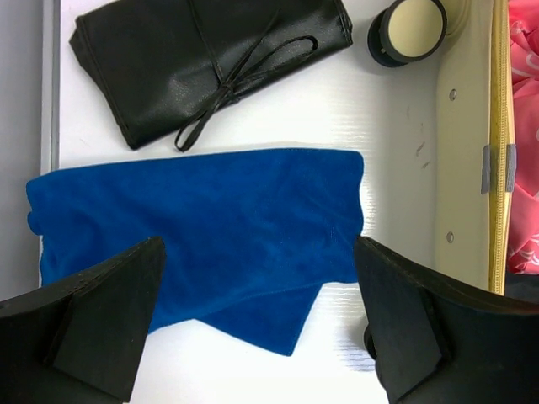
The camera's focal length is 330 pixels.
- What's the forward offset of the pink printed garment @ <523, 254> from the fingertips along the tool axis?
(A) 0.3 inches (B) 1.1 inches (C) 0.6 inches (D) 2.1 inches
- D
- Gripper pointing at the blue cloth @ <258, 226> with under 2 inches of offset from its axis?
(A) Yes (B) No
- B
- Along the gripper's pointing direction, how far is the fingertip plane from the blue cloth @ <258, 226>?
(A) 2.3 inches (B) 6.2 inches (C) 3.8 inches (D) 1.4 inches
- C
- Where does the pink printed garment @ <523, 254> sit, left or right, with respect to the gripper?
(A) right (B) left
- A
